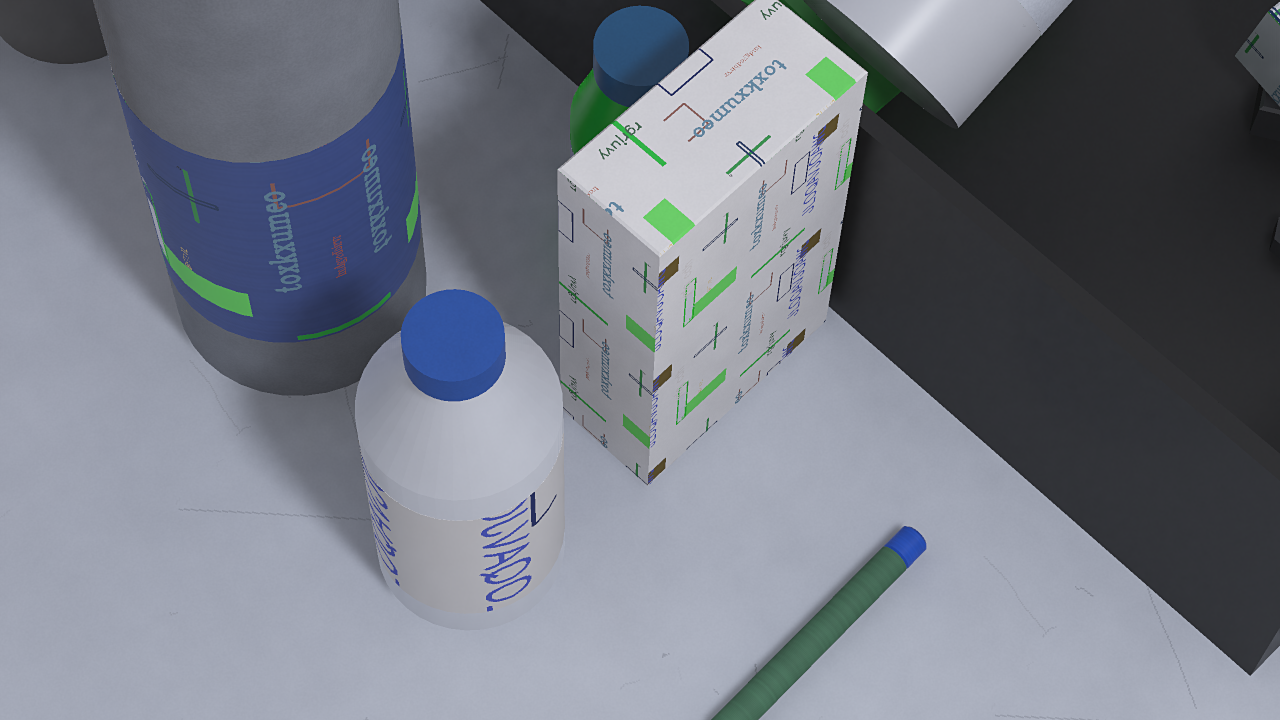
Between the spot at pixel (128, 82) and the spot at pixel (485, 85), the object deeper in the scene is the spot at pixel (485, 85).
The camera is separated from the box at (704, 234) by 81.4 centimeters.
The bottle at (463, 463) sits 81.6 centimeters from the camera.
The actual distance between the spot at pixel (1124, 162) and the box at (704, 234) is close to 24.5 centimeters.
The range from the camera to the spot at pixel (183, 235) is 87.3 centimeters.
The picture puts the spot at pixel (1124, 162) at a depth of 100.0 centimeters.
